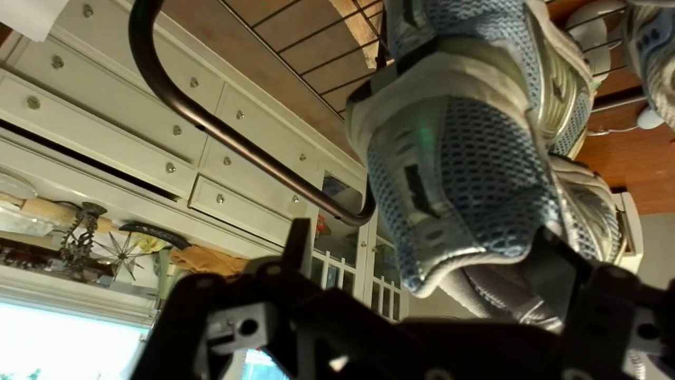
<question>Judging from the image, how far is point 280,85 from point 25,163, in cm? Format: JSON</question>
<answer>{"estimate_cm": 113}</answer>
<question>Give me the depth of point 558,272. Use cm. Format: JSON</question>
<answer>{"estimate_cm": 13}</answer>
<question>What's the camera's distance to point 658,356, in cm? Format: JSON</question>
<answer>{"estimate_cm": 11}</answer>
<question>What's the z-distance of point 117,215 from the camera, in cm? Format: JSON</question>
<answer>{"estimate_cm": 141}</answer>
